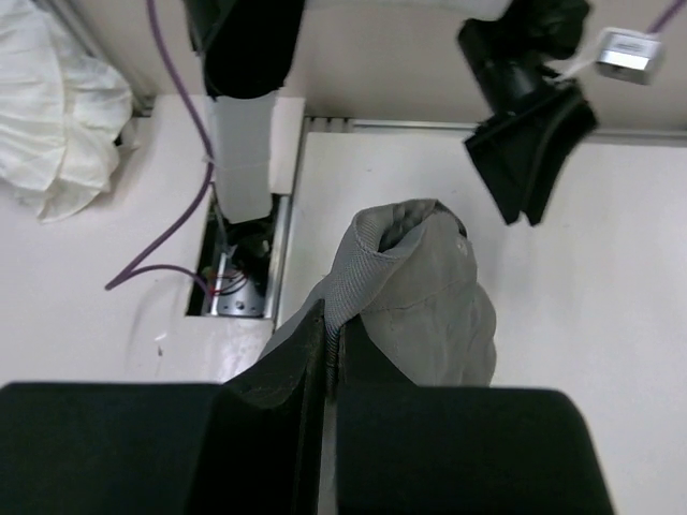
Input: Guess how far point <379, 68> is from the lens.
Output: ~65.8 cm
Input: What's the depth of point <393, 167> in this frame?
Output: ~69.0 cm
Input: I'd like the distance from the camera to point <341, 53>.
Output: ~63.6 cm
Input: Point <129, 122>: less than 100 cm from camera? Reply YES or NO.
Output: YES
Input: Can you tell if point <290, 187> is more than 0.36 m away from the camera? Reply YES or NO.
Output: YES
